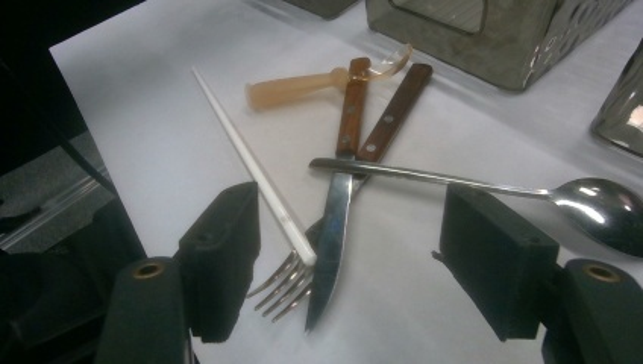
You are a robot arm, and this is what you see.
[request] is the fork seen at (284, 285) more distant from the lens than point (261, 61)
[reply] No
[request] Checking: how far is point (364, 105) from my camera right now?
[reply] 23.3cm
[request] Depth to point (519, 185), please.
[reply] 18.1cm
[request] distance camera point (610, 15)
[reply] 23.2cm
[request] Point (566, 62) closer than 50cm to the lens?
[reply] Yes
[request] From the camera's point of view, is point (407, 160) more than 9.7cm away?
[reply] Yes
